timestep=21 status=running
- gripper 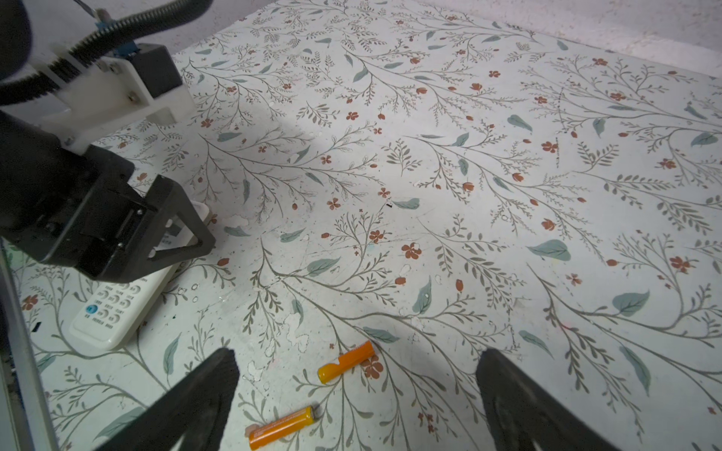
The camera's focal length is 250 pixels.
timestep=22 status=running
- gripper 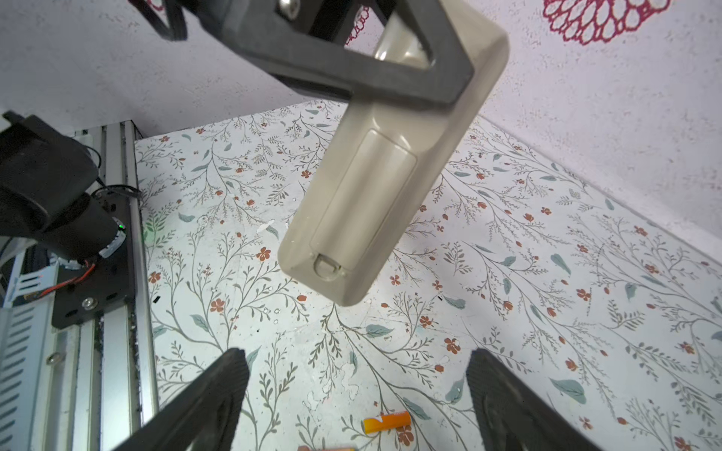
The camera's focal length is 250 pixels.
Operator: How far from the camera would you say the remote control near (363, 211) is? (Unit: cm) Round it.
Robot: 11 cm
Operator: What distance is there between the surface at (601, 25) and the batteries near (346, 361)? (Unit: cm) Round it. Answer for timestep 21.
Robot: 58 cm
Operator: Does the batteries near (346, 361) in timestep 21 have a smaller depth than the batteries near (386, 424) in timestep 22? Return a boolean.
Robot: True
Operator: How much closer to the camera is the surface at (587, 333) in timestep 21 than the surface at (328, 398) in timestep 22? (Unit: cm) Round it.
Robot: 6 cm
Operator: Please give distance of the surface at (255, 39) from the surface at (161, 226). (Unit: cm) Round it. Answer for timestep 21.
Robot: 45 cm
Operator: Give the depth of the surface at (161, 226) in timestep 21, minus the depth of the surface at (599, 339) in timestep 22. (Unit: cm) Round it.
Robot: -12 cm
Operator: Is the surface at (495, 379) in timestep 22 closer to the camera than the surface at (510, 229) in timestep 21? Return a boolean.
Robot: True
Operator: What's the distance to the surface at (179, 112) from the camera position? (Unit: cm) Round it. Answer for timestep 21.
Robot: 20 cm
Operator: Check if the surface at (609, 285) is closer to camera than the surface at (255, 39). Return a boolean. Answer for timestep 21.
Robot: True
